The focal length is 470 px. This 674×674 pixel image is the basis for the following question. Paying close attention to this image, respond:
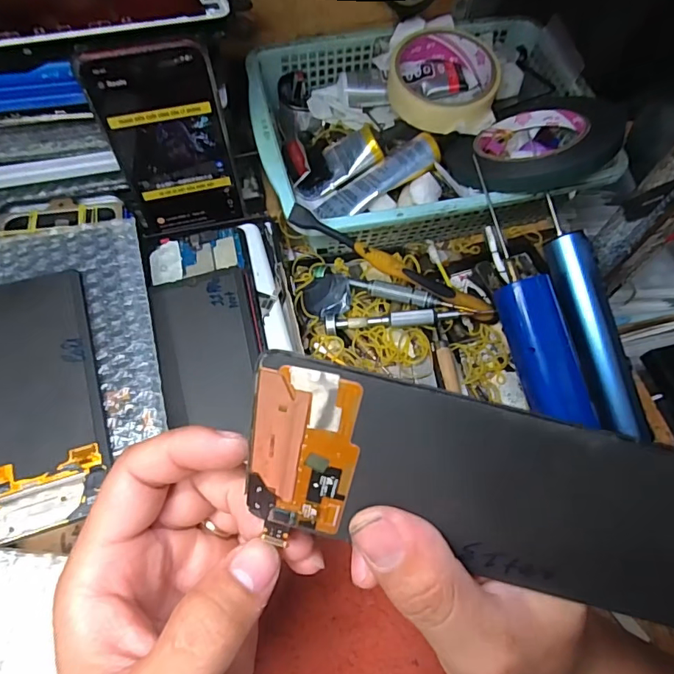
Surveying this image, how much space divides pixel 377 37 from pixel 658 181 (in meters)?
0.256

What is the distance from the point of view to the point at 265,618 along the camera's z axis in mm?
275

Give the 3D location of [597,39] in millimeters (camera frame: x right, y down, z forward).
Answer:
(322, -367, 584)

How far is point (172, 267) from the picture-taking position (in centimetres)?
34.4

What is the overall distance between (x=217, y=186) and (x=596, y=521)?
0.322 m

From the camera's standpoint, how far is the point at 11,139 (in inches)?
12.54

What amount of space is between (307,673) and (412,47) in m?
0.457

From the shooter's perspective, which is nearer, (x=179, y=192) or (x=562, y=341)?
(x=562, y=341)

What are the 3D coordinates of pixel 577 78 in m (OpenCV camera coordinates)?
(0.192, -0.206, 0.377)

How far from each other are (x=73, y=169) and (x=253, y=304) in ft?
0.534

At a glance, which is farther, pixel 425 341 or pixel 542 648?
pixel 425 341

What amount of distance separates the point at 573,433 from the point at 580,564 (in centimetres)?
5.6

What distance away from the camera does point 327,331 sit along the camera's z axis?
34.1cm

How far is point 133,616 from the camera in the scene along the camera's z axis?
0.156 metres

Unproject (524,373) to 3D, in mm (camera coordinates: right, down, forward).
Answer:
(126, 25, 314)

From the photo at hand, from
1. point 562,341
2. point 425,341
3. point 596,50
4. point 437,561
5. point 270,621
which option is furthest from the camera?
point 596,50

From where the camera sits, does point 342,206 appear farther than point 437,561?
Yes

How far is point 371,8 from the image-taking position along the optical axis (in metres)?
0.387

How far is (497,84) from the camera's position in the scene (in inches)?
14.69

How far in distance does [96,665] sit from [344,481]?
9.8 cm

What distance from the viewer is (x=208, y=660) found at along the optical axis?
0.437ft

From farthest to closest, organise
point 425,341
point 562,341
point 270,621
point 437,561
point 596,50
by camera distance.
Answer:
point 596,50
point 425,341
point 562,341
point 270,621
point 437,561

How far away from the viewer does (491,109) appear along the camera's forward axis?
1.261 ft
